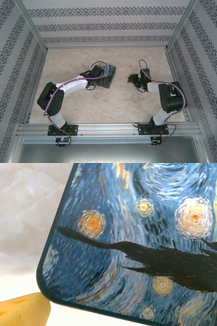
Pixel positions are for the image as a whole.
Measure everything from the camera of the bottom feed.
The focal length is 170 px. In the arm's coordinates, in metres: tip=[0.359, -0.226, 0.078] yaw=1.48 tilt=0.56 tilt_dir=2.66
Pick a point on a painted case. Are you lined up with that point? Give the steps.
Painted case: at (169, 222)
Where the gripper would land: (133, 302)
Gap right in the image ≈ 0.018 m
Gap up in the image ≈ 0.045 m
Image right, in the arm's axes = (cos(yaw), sin(yaw)) = (cos(1.48), sin(1.48)) = (0.091, 0.996)
Image up, in the arm's axes = (-sin(yaw), cos(yaw)) = (-0.996, 0.091)
Move = gap right × image right + gap up × image up = 0.018 × (0.091, 0.996) + 0.045 × (-0.996, 0.091) = (-0.043, 0.022) m
New position = tip + move = (0.359, -0.226) + (-0.043, 0.022) = (0.316, -0.204) m
Length of the move = √((-0.043)² + 0.022²) = 0.048 m
Lined up (within 0.02 m)? 0.048 ≥ 0.02, so no
